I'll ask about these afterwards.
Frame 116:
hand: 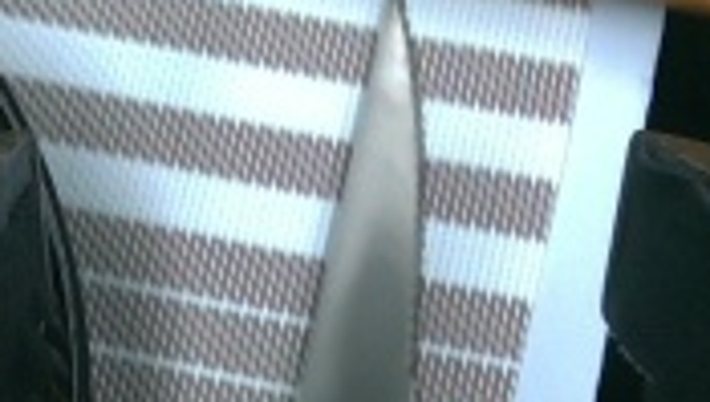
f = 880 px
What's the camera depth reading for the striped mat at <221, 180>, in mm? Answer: Somewhere near 167 millimetres.
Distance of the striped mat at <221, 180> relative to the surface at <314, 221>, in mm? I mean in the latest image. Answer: My estimate is 19 millimetres.
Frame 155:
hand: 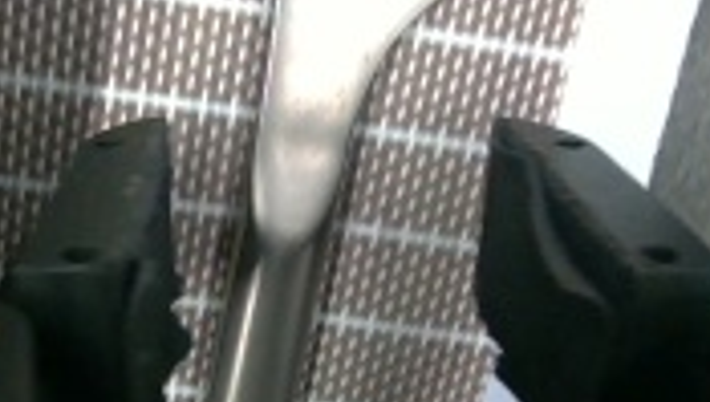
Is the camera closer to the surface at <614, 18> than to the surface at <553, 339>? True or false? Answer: False
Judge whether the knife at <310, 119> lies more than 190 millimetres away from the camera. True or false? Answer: False
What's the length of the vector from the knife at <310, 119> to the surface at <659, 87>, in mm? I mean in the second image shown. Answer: approx 48 millimetres
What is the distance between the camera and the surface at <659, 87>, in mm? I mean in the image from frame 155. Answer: It's about 125 millimetres away.
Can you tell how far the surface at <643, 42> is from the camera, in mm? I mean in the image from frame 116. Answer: Around 173 millimetres.
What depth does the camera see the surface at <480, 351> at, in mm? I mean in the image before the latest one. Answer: About 170 millimetres from the camera.
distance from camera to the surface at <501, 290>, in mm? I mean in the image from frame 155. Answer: About 98 millimetres.
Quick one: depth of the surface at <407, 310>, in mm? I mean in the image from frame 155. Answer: Estimated at 125 millimetres.
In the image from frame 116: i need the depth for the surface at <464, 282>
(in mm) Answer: The depth is 169 millimetres.
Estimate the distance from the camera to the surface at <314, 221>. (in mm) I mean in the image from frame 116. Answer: Its depth is about 168 millimetres.
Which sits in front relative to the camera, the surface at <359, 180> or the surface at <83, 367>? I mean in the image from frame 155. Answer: It's the surface at <83, 367>.
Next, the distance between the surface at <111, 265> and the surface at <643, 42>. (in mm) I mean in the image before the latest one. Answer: The distance is about 109 millimetres.
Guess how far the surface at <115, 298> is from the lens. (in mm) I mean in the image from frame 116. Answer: About 164 millimetres from the camera.
